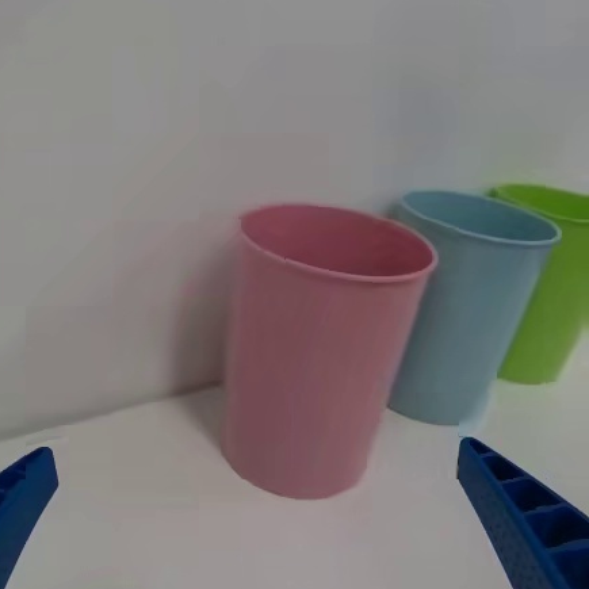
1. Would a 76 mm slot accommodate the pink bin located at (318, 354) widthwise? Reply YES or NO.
NO
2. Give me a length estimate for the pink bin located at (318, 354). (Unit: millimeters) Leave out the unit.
269
